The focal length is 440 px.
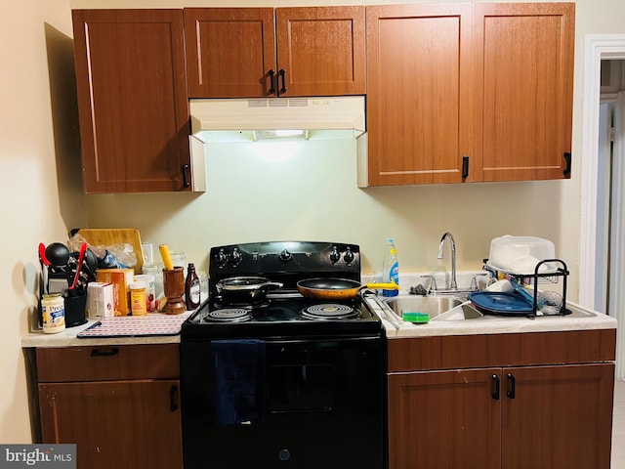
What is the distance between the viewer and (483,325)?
175 centimetres

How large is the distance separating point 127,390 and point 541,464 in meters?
1.68

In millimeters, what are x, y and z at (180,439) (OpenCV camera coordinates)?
(-519, 802, 1743)

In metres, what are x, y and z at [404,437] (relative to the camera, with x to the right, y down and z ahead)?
(0.37, 0.80, 1.77)

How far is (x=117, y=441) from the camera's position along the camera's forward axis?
5.73 feet

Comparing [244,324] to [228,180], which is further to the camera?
[228,180]

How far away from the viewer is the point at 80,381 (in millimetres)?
1731

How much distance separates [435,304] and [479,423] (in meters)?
0.60

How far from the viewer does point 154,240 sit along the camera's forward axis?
7.64 feet

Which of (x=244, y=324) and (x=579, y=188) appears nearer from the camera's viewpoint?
(x=244, y=324)

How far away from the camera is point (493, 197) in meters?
2.37

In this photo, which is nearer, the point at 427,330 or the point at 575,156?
the point at 427,330

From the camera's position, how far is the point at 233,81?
1.95 meters

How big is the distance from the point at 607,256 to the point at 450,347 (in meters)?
2.10

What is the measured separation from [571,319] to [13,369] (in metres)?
2.15

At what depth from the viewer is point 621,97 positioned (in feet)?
9.68

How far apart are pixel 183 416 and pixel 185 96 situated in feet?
4.38

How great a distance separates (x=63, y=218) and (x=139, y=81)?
2.41ft

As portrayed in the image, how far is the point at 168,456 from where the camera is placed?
1.75 metres

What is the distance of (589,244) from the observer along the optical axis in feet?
7.90

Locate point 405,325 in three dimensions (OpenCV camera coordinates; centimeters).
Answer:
(37, 36, 176)
